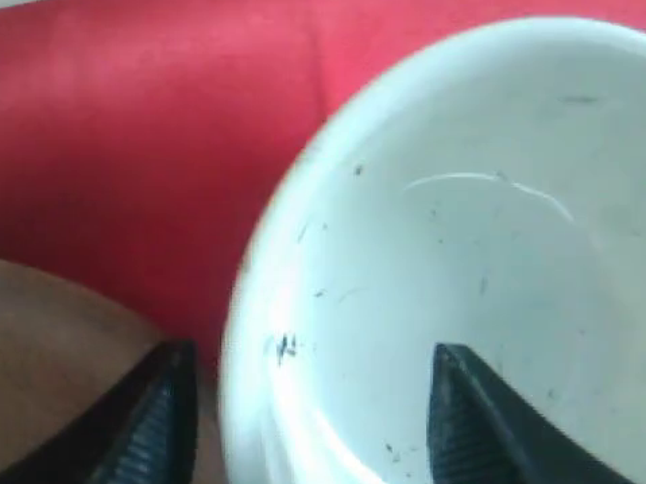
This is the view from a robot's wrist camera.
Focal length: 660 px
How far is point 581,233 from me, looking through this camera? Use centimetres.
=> Roughly 16.2 cm from the viewpoint.
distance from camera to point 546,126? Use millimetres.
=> Depth: 142 mm.
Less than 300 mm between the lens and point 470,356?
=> Yes.
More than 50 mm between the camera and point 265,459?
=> Yes.
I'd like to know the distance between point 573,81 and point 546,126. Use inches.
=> I get 0.6 in.
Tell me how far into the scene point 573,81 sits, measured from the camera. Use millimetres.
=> About 129 mm from the camera.
